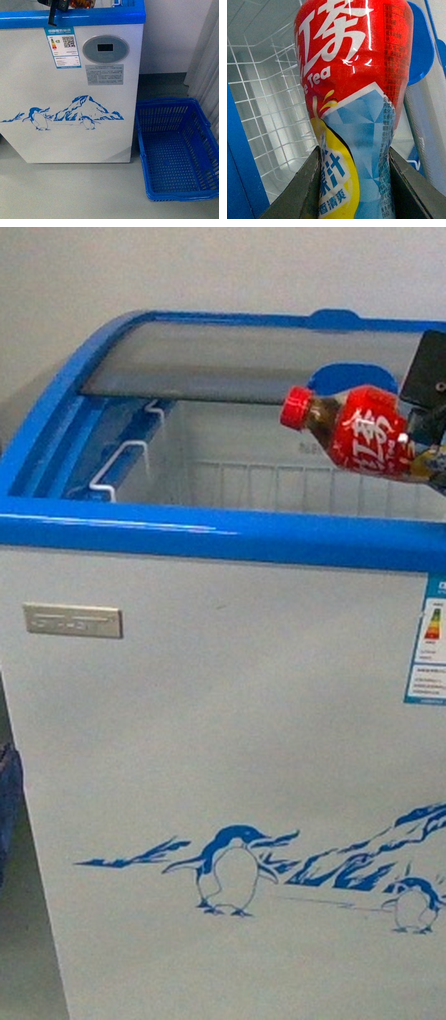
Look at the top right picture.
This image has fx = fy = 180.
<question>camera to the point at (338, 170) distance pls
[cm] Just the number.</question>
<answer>7.0</answer>
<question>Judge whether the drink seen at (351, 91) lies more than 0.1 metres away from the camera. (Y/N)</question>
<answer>N</answer>
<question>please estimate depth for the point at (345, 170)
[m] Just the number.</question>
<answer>0.069</answer>
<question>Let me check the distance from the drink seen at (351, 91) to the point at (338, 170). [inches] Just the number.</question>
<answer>1.2</answer>
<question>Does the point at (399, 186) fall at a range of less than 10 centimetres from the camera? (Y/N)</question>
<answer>Y</answer>
